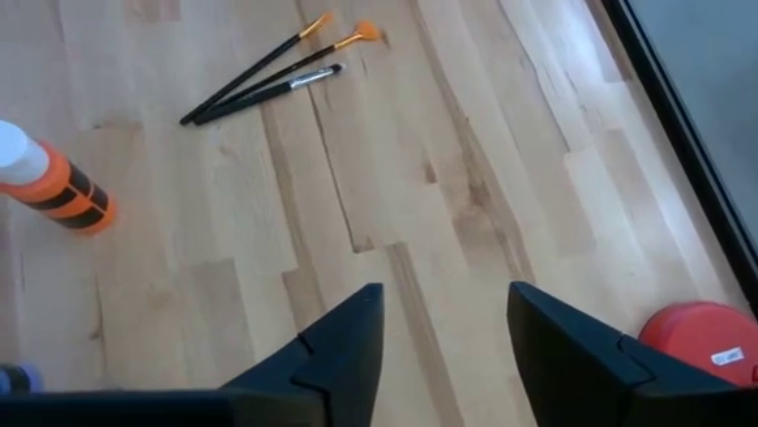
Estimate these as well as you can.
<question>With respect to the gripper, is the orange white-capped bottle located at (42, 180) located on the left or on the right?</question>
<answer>Left.</answer>
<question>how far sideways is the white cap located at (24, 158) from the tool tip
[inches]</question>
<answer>8.3 inches to the left.</answer>
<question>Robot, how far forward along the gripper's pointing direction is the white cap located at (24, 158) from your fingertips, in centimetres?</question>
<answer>11.7 centimetres.</answer>
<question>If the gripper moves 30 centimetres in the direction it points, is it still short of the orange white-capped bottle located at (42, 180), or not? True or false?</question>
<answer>False.</answer>
